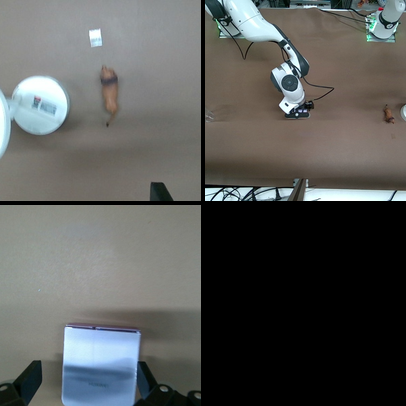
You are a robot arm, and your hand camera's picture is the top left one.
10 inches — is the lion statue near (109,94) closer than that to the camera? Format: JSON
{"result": false}

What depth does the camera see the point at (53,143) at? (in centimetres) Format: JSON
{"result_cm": 57.4}

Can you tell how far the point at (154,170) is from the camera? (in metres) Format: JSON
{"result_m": 0.578}

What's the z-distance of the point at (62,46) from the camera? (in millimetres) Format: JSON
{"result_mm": 547}

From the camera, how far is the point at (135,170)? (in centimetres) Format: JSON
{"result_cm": 57.9}

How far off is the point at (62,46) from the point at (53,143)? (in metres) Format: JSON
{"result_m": 0.210}

